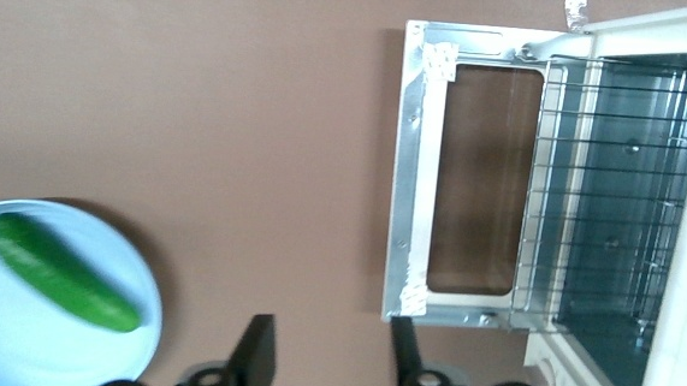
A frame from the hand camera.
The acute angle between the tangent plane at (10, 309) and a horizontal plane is 1°.
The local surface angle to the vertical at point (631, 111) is 87°.
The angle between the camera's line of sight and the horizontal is 75°.
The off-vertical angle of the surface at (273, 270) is 90°.
